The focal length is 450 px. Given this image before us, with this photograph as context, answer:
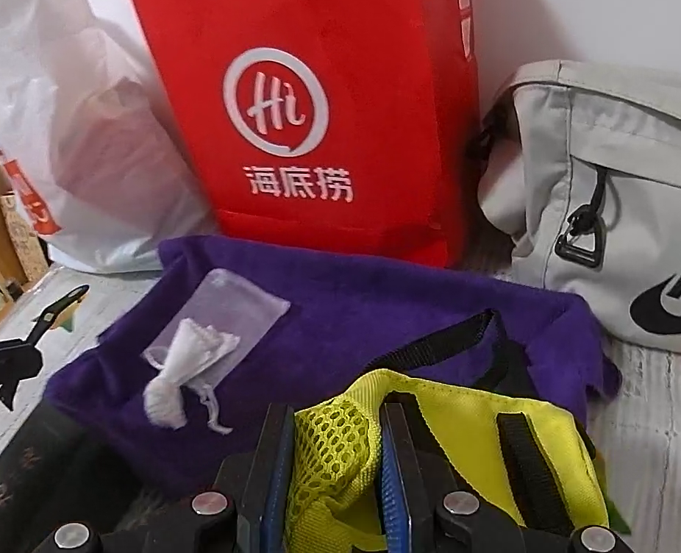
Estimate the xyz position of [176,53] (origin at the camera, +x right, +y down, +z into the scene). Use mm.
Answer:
(-125, -174, 304)

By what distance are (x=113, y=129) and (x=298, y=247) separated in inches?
8.06

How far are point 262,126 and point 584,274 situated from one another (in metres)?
0.25

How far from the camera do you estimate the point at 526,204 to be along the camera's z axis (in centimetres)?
29.2

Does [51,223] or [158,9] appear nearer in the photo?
[158,9]

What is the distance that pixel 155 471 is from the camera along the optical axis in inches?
9.22

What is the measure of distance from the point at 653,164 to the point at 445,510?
0.800 feet

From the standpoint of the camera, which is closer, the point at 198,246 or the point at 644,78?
the point at 644,78

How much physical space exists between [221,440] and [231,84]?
0.25 metres

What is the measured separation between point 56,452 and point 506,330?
0.993ft

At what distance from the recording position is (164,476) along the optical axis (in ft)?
0.76

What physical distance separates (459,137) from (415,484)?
10.83 inches

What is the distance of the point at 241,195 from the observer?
0.38 m

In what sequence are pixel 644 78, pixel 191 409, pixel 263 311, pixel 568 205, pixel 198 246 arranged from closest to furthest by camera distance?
pixel 644 78 < pixel 568 205 < pixel 191 409 < pixel 263 311 < pixel 198 246

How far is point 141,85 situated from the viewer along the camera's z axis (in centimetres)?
44.6

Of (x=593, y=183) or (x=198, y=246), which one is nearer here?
(x=593, y=183)

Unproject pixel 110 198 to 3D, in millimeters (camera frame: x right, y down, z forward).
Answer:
(-209, -74, 373)

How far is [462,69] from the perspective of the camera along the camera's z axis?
0.941ft

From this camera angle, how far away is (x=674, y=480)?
0.20m

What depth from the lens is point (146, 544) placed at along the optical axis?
2.34 inches

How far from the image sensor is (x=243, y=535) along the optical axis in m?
0.07

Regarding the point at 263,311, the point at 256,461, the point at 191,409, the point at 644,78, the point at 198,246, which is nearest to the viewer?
the point at 256,461

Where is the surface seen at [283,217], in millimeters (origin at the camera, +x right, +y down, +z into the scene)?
(-47, -50, 375)
